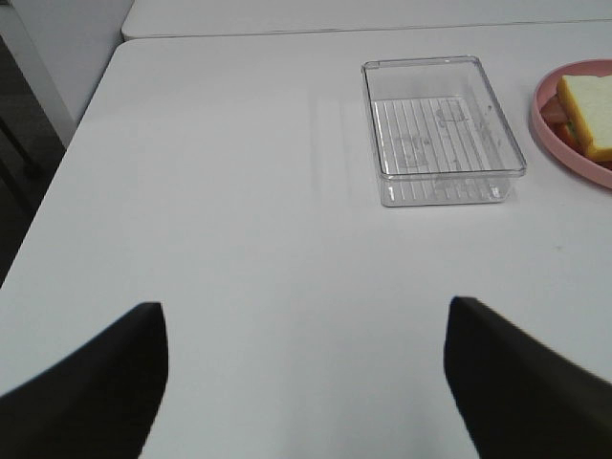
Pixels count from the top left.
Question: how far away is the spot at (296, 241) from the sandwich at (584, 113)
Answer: 31.8 centimeters

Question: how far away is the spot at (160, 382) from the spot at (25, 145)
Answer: 177.7 centimeters

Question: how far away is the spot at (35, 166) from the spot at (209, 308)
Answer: 139.7 centimeters

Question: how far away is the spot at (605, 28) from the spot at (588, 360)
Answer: 52.3 centimeters

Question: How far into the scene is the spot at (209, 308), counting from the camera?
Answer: 40.2 centimeters

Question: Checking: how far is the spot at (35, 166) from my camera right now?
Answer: 153.6 centimeters

